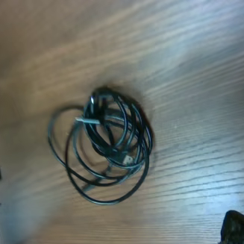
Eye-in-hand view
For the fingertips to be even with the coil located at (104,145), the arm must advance 0.198 metres.
